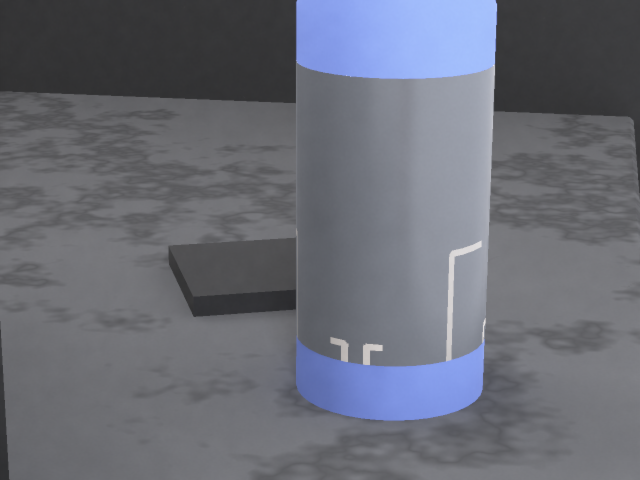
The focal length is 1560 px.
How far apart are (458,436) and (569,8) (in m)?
0.406

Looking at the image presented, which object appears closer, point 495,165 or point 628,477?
point 628,477

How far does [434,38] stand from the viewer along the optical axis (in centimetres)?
37.6

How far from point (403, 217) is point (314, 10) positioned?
2.19 inches

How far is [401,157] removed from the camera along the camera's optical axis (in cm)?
38.3

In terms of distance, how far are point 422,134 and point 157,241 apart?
0.196m

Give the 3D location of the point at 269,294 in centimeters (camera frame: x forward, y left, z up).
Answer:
(48.3, 1.6, -1.7)

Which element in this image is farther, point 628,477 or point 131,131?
point 131,131

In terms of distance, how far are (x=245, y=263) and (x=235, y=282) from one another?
20 millimetres

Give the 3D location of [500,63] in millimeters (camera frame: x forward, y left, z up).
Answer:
(770, -89, 87)

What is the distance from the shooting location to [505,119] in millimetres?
758

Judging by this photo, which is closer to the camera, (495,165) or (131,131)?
(495,165)

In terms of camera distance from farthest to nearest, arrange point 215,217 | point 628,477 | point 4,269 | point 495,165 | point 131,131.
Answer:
point 131,131 → point 495,165 → point 215,217 → point 4,269 → point 628,477

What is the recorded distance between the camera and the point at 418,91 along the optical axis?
37.9cm

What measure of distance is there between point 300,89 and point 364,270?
0.049 metres

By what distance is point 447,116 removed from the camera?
383 millimetres

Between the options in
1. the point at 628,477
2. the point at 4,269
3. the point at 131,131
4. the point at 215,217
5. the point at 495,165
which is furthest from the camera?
the point at 131,131

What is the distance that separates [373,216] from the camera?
388 mm

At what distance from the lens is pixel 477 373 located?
1.361ft

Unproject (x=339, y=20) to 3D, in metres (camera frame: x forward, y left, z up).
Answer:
(0.378, -0.005, 0.053)

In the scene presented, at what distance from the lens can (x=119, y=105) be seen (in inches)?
30.94

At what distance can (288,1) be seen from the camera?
779 mm

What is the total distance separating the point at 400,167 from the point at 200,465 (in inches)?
3.45
